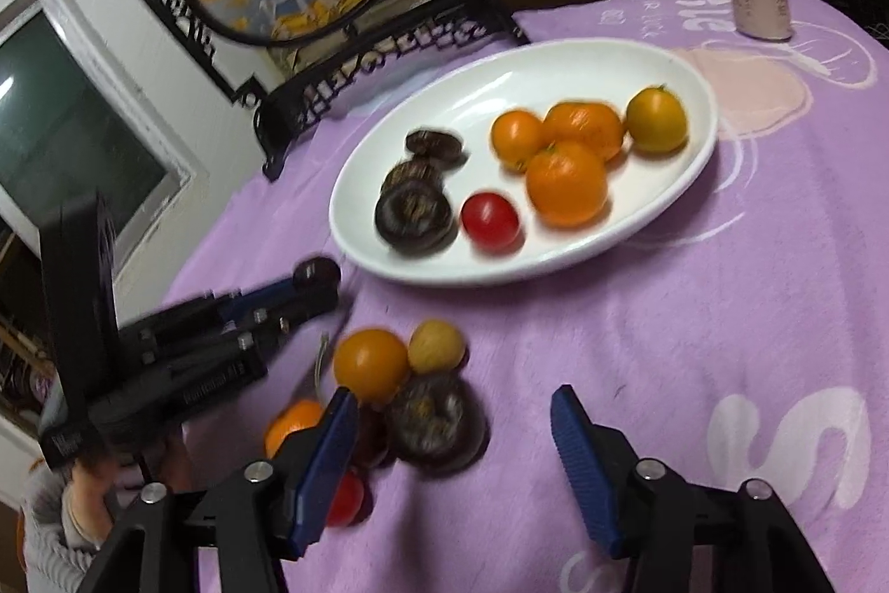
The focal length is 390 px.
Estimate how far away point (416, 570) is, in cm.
12.5
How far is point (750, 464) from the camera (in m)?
0.10
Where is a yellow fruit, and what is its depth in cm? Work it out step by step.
Position in the image: (435, 345)
Endpoints: (407, 348), (465, 342)
Span in the image = √((465 - 407)² + (348 - 342)²) = 58 px
Actual span ≈ 2.5 cm
Distance from the camera = focal length · actual span / span in the image = 390 · 2.5 / 58 = 16.8 cm
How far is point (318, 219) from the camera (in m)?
0.33
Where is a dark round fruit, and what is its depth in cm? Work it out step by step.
Position in the image: (414, 219)
Endpoints: (378, 231), (449, 205)
Span in the image = √((449 - 378)² + (231 - 205)²) = 76 px
Actual span ≈ 4.2 cm
Distance from the camera = focal length · actual span / span in the image = 390 · 4.2 / 76 = 21.6 cm
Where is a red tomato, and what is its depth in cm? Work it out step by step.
Position in the image: (488, 216)
Endpoints: (470, 196), (511, 246)
Span in the image = √((511 - 470)² + (246 - 196)²) = 65 px
Actual span ≈ 3.1 cm
Distance from the camera = focal length · actual span / span in the image = 390 · 3.1 / 65 = 18.6 cm
